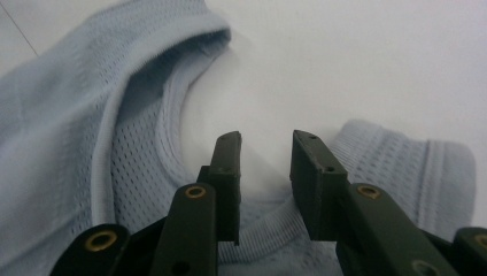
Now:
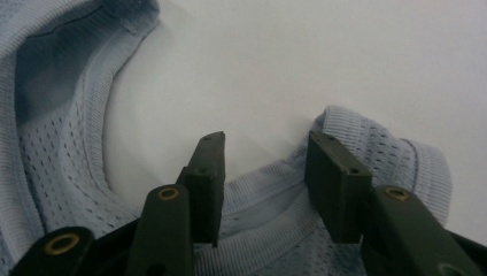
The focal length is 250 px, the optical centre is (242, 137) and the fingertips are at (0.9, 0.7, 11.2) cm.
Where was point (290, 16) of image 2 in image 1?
[338, 43]
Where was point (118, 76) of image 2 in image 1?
[193, 86]
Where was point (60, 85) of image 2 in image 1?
[151, 90]
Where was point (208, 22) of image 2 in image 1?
[269, 48]
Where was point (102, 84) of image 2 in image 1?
[181, 91]
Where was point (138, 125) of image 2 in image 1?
[208, 127]
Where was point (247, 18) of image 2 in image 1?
[302, 45]
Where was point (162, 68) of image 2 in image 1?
[230, 83]
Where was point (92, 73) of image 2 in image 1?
[176, 80]
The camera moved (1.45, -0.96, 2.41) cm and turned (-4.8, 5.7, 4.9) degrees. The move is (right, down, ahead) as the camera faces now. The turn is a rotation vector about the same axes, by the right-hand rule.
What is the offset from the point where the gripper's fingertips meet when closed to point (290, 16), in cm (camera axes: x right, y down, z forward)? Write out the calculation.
Same point in image 1: (338, 43)
Lens distortion: small
Corrected for the turn = (338, 43) rotated by (4.8, -5.7, -4.9) degrees = (304, 15)
Shift in x = 304 − 290 = 14 px
Pixels from centre = 304 − 242 = 62 px
Depth = (focal length × move right − pixels from centre × move ahead) ÷ shift = (250 × 1.45 − 62 × 2.41) ÷ 14 = (362.5 − 149.42) ÷ 14 = 213.08 ÷ 14 = 15.2 cm
Right of the camera = (x − centre x) × depth ÷ focal length = (290 − 242) × 15.2 ÷ 250 = 2.9 cm
Down from the camera = (y − centre y) × depth ÷ focal length = (16 − 137) × 15.2 ÷ 250 = -7.4 cm
Offset = (right, down, depth) − fingertips = (2.9, -7.4, 15.2) − (0.9, 0.7, 11.2) = (2.0, -8.1, 4.0) cm
If I closed now, would that point be between the fingertips? no
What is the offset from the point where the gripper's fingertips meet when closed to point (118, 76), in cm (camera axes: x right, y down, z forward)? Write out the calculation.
Same point in image 1: (193, 86)
Lens distortion: small
Corrected for the turn = (193, 86) rotated by (4.8, -5.7, -4.9) degrees = (160, 68)
Shift in x = 160 − 118 = 42 px
Pixels from centre = 160 − 242 = -82 px
Depth = (focal length × move right − pixels from centre × move ahead) ÷ shift = (250 × 1.45 − (-82) × 2.41) ÷ 42 = (362.5 − (-197.62)) ÷ 42 = 560.12 ÷ 42 = 13.3 cm
Right of the camera = (x − centre x) × depth ÷ focal length = (118 − 242) × 13.3 ÷ 250 = -6.6 cm
Down from the camera = (y − centre y) × depth ÷ focal length = (76 − 137) × 13.3 ÷ 250 = -3.2 cm
Offset = (right, down, depth) − fingertips = (-6.6, -3.2, 13.3) − (0.9, 0.7, 11.2) = (-7.5, -3.9, 2.1) cm
If I closed now, would that point be between the fingertips? no
